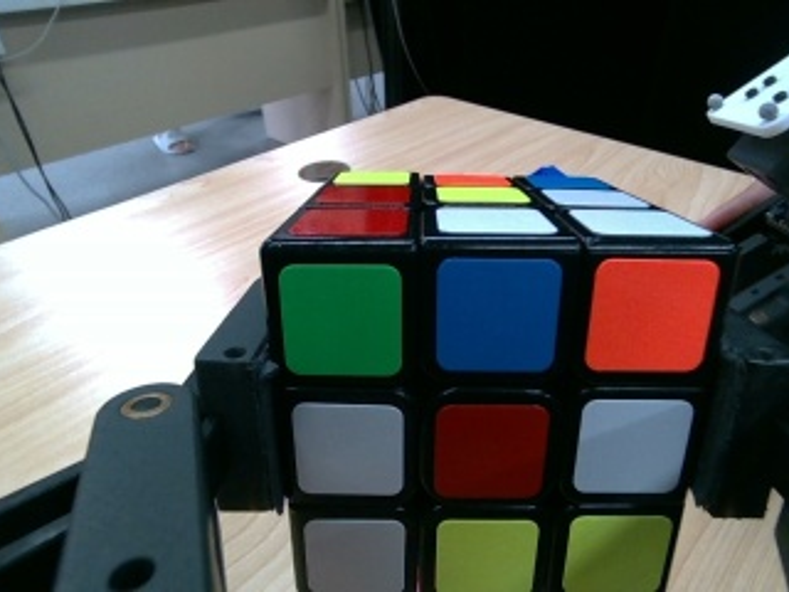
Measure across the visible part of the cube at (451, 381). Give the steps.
Real size ≈ 6.0 cm
Edges: (277, 381), (713, 381)
Apparent size = 713 - 277 = 436 px
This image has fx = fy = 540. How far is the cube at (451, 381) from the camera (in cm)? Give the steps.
Distance = focal length · real size / apparent size = 540 · 6.0 / 436 = 7.4 cm
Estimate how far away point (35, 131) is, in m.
1.30
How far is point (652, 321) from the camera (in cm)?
6.9
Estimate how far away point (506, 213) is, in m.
0.08
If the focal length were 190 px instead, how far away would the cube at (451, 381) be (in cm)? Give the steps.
Distance = focal length · real size / apparent size = 190 · 6.0 / 436 = 2.6 cm
